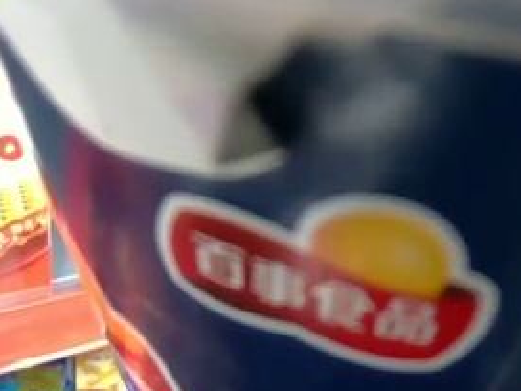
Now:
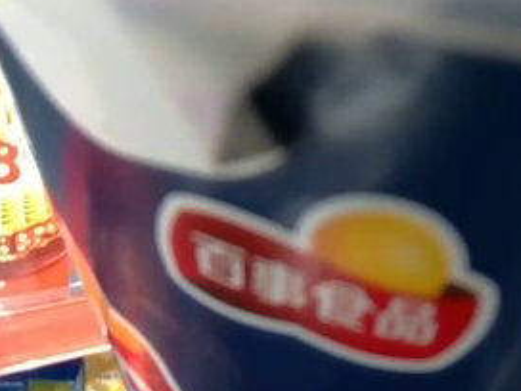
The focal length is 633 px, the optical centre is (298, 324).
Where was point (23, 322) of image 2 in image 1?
[5, 323]
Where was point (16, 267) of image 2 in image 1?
out of view
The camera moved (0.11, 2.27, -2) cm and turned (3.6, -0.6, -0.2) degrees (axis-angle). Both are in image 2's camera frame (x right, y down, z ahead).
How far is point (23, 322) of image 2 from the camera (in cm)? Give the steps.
Same point in image 1: (5, 323)
Lens distortion: small
Without the rotation = (5, 323) rotated by (-3.6, 0.6, 0.2) degrees = (12, 362)
Shift in y = 362 - 322 = 40 px
Pixels from centre = 362 - 324 = 38 px
Depth = (focal length · move down - pixels from centre · move ahead) / shift = (633 · 2.27 - 38 · (-2)) / 40 = (1436.91 - (-76)) / 40 = 1512.91 / 40 = 37.8 cm
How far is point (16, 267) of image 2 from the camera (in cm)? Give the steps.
Same point in image 1: out of view, so can't triangulate
Estimated depth ≈ 36.1 cm
